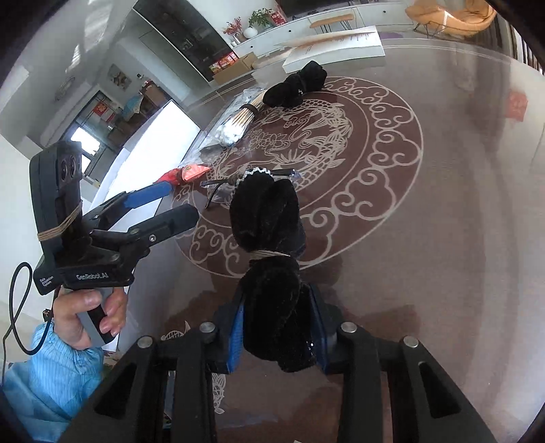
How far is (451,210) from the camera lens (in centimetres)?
11.3

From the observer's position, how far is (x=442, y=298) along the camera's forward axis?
0.320 ft

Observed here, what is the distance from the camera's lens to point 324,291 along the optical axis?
5.58 inches

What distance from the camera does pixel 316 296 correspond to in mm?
98

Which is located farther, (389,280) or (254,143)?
(254,143)

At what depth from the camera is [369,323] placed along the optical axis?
0.117 metres

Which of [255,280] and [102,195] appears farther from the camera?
[102,195]

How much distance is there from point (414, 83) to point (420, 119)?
0.279 feet

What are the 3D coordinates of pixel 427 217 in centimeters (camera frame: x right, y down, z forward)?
(11.0, -1.2, 12.2)

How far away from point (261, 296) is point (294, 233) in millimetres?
50

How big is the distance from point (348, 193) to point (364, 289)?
79 mm

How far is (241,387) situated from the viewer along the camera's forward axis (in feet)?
0.448

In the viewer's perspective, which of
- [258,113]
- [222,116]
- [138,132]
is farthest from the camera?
[138,132]

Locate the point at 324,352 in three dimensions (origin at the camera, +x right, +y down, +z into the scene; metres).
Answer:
(0.018, 0.044, 0.067)

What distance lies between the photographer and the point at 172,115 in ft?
1.108

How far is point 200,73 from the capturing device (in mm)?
2600

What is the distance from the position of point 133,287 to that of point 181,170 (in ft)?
0.686
